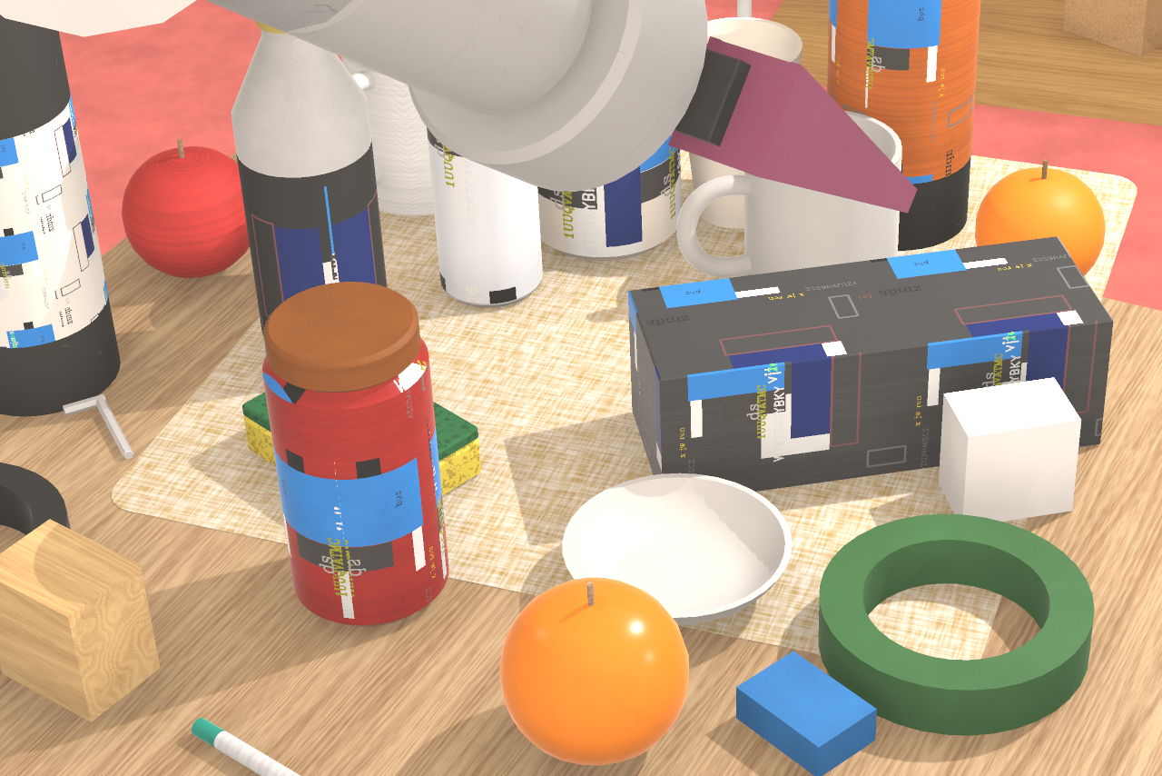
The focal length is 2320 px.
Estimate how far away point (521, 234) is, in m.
1.17
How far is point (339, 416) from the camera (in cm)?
91.7
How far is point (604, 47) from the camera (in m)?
0.54
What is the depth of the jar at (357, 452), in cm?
98.2
